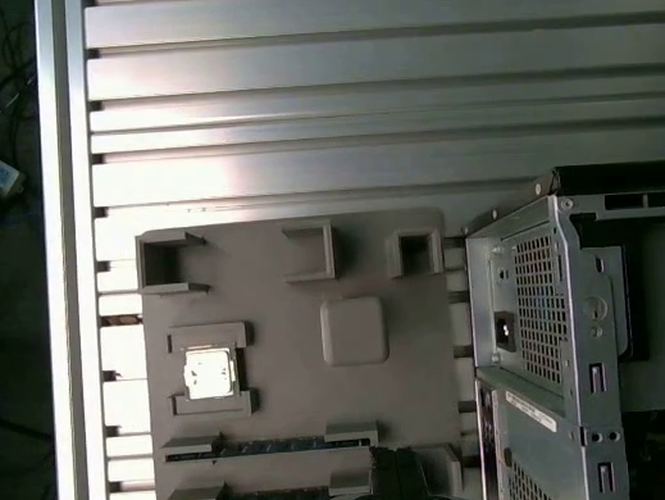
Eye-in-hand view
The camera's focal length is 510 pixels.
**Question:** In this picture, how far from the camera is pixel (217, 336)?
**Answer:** 0.354 m or so.

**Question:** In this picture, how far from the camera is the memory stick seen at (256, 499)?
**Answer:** 0.344 m or so.

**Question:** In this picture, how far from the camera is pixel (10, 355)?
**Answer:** 1.214 m or so.

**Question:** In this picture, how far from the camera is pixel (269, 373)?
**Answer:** 0.359 m or so.

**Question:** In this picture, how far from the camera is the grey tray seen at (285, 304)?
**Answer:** 0.362 m or so.

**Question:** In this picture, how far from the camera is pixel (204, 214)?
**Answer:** 0.379 m or so.

